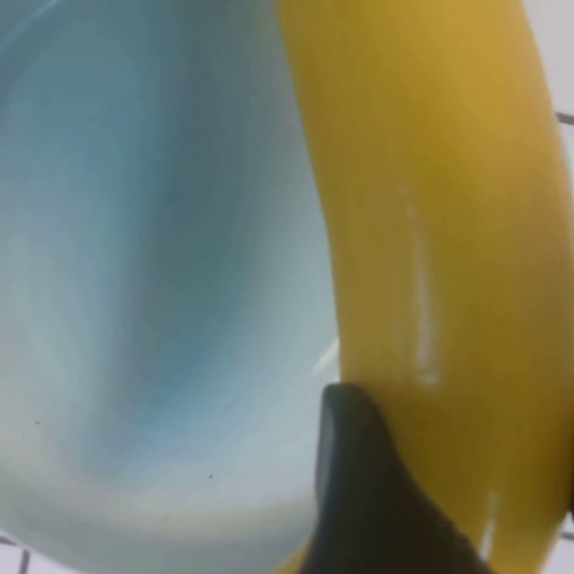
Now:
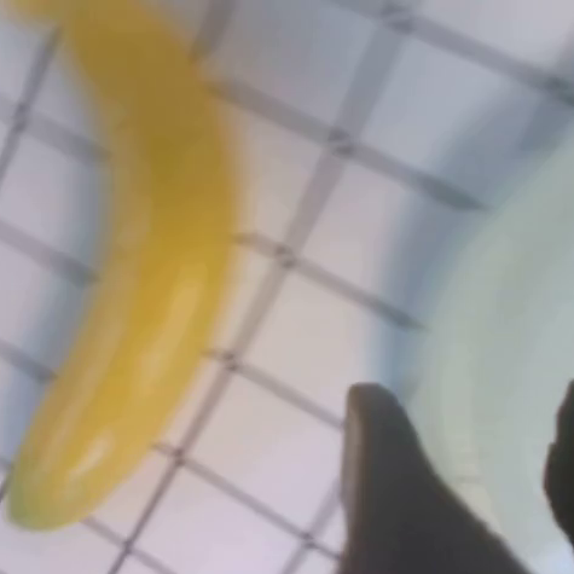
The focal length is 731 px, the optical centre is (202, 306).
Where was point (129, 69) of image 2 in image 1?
out of view
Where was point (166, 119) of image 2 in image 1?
out of view
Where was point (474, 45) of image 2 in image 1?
out of view
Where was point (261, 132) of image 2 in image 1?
out of view
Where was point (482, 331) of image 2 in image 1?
out of view
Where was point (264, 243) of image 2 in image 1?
out of view
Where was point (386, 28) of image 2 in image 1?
out of view
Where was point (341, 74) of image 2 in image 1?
out of view
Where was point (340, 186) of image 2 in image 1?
out of view
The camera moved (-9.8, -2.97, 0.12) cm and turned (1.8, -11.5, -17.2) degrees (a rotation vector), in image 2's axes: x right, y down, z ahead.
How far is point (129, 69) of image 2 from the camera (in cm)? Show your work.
In image 1: out of view, so can't triangulate
Depth by eye ≈ 20.9 cm
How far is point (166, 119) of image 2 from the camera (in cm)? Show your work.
In image 1: out of view, so can't triangulate
Depth by eye ≈ 21.0 cm
